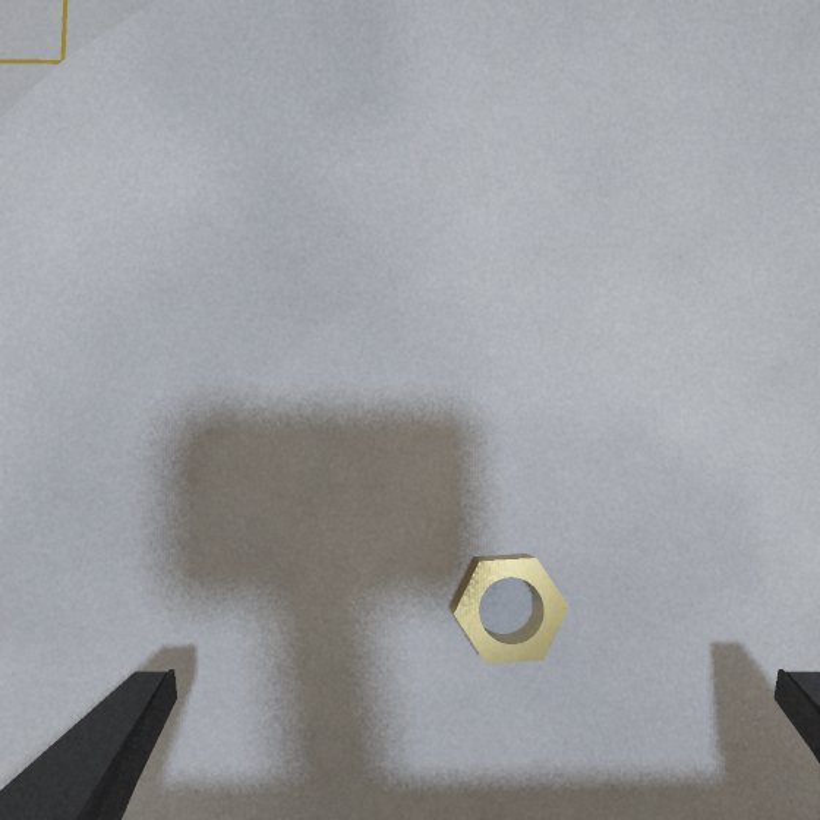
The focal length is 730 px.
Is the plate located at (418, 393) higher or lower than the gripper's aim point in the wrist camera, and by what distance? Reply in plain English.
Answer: A correction of 0.033 metres up.
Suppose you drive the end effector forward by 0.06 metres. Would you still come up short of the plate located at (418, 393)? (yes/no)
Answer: no
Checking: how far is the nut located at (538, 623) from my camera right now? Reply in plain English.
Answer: It's 0.118 metres away.
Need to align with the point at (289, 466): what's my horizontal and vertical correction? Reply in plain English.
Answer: Move 0.030 metres to the left and 0.021 metres up to align with the point at (289, 466).
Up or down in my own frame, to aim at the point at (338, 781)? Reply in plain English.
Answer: Go down.
